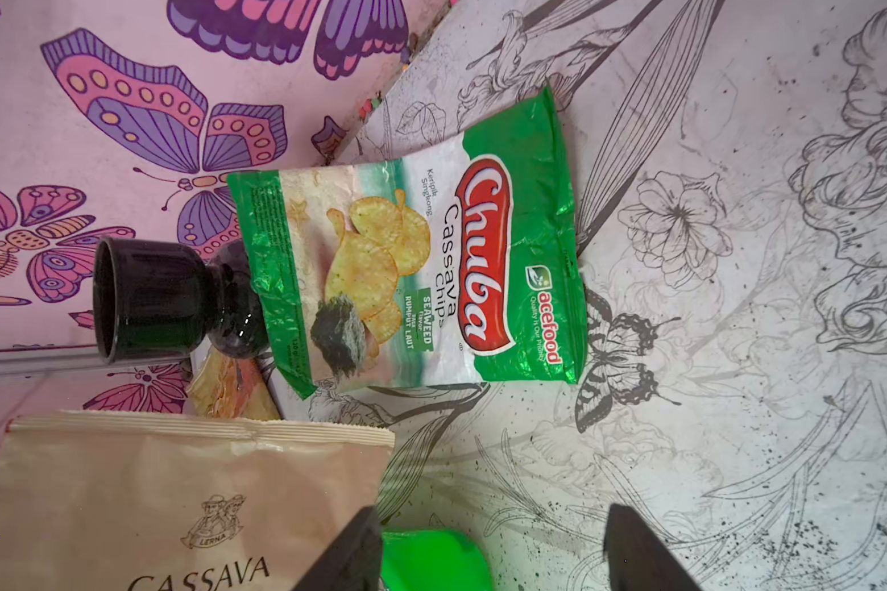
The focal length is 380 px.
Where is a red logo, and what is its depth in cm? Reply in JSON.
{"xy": [484, 192], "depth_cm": 28.6}
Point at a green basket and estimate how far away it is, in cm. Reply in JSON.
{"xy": [435, 570], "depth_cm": 25.1}
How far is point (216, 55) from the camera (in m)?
0.33
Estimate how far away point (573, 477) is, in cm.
25.9
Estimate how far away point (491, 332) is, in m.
0.27
